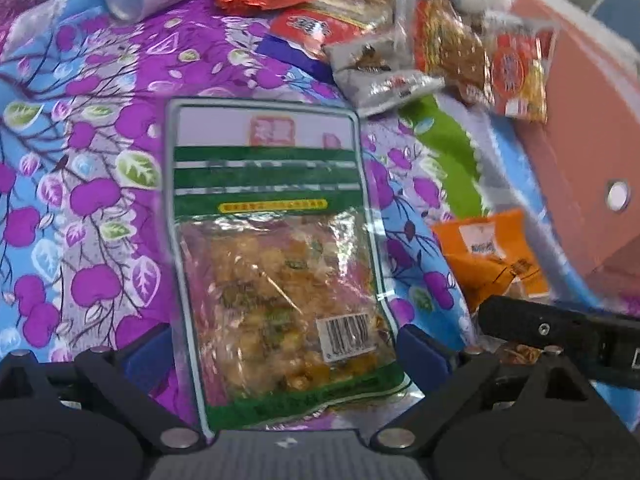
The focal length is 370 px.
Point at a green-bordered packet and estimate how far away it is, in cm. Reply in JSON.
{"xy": [285, 328], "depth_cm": 15.1}
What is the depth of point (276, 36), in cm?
28.5
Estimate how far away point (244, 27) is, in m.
0.28
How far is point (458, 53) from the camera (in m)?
0.28
